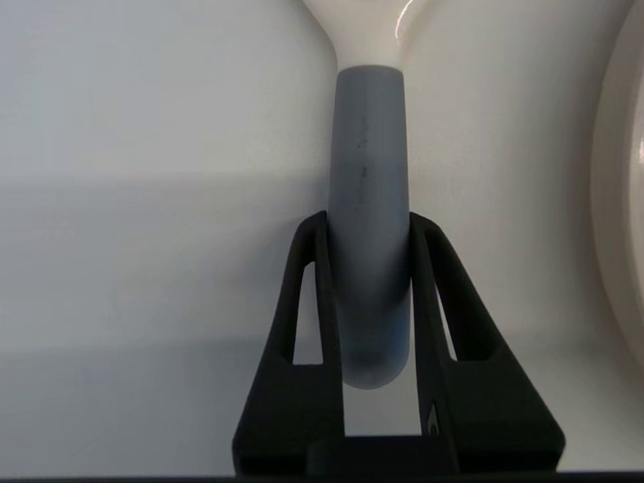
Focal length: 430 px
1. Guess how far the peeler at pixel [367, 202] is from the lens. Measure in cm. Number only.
10.9
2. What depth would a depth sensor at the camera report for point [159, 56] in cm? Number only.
12.6
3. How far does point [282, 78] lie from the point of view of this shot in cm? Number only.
12.9
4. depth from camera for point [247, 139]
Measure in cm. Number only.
12.9
